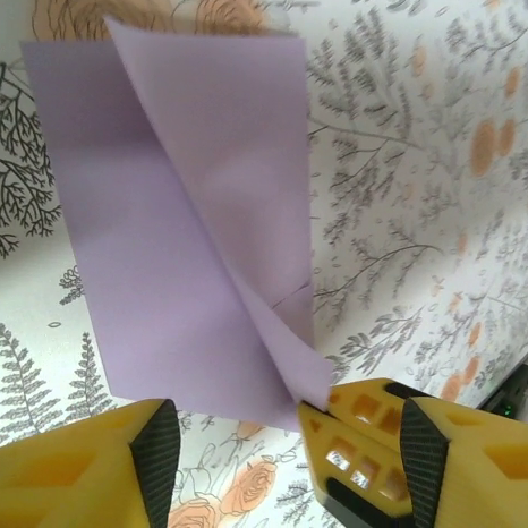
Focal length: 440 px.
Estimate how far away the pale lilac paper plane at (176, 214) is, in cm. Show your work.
Actual size ≈ 13.3 cm
Edges: (162, 36), (192, 409)
Size in pixels = √((192 - 162)² + (409 - 36)²) = 374 px
Distance = focal length × actual size / size in pixels = 440 × 13.3 / 374 = 15.6 cm
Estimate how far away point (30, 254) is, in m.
0.120
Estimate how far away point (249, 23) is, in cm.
15.1
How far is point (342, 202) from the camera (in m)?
0.209
